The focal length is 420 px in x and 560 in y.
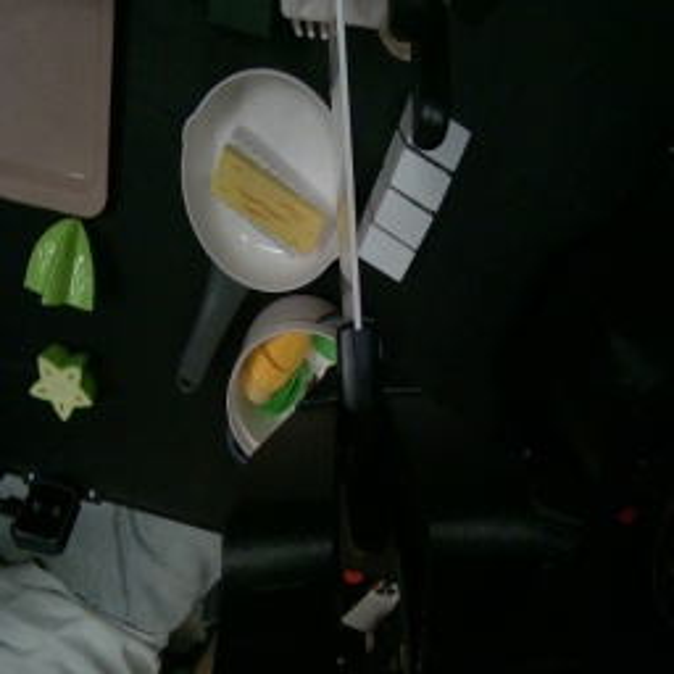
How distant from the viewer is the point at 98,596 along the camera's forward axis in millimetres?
631

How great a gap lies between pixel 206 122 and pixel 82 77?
0.09 meters

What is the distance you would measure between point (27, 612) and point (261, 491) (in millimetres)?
758

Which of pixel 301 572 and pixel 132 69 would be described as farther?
pixel 132 69

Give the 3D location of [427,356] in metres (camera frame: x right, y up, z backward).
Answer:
(0.079, -0.014, -0.369)

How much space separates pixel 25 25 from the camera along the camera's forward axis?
256 millimetres

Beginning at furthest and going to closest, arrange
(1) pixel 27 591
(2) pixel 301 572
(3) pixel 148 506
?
(1) pixel 27 591 → (3) pixel 148 506 → (2) pixel 301 572

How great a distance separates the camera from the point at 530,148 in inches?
11.66

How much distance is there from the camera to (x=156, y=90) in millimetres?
276

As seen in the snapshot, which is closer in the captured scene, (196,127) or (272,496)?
(272,496)

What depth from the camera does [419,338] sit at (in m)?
0.36

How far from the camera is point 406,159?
263 mm

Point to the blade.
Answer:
(346, 185)

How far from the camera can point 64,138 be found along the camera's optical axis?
0.28 m

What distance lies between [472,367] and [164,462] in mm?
309

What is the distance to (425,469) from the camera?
81mm

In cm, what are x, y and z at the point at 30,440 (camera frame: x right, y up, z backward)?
(-30.4, -7.8, -40.2)

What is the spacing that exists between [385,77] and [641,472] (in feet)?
0.96
